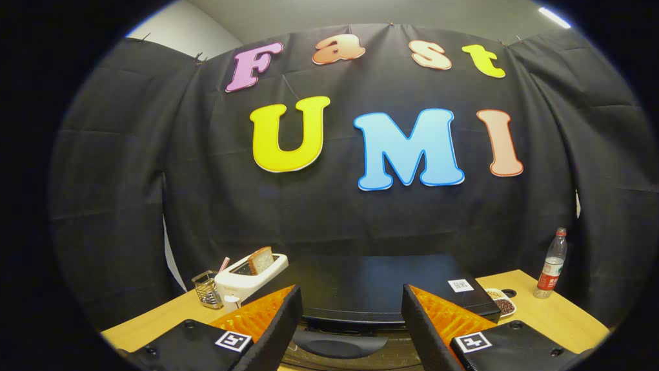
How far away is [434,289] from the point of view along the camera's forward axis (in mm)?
220

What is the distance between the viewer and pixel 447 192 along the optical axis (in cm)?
61.2

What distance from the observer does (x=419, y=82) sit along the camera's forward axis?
2.222ft

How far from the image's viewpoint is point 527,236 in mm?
514

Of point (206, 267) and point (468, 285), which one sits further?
point (206, 267)

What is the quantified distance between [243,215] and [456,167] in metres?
0.781

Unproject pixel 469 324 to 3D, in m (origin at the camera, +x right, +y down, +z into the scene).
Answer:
(0.065, 0.075, 0.063)

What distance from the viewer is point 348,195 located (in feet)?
2.229

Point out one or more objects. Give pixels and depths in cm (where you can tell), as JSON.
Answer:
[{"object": "dark handle", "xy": [339, 343], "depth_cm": 15.0}, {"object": "black toaster oven", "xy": [378, 289], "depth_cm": 24.8}, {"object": "wire holder", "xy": [205, 289]}, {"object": "wooden table", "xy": [558, 322]}, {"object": "white pop-up toaster", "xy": [249, 275], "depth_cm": 39.2}, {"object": "plastic bottle", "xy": [551, 265]}]

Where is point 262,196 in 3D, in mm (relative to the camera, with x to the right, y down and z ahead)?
(-243, 42, 738)

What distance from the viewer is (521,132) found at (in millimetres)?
558

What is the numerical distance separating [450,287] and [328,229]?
493mm

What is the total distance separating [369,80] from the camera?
2.362 feet

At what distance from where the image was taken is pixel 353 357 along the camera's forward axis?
133 millimetres

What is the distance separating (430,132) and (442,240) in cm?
42.1

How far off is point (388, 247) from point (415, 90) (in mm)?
659

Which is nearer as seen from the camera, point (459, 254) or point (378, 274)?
point (378, 274)
